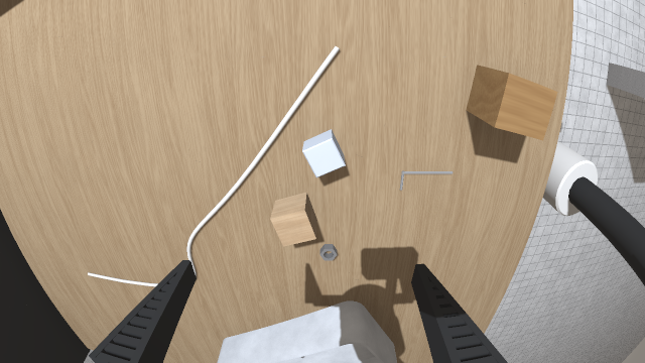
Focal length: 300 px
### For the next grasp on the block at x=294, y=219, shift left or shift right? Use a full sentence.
Relative to the gripper, the block at x=294, y=219 is on the left.

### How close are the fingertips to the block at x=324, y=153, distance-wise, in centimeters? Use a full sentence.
The straight-line distance between the gripper tips and the block at x=324, y=153 is 17.1 cm.

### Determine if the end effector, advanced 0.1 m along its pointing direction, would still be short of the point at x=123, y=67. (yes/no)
Yes.

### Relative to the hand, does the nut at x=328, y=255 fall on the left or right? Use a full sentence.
To bring the tool in line with the nut at x=328, y=255, nudge it right.

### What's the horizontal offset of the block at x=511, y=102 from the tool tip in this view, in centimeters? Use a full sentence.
With respect to the gripper tips, the lateral displacement of the block at x=511, y=102 is 18.2 cm to the right.

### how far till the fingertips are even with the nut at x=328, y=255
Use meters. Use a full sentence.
For the fingertips to be even with the nut at x=328, y=255, the arm must advance 0.201 m.

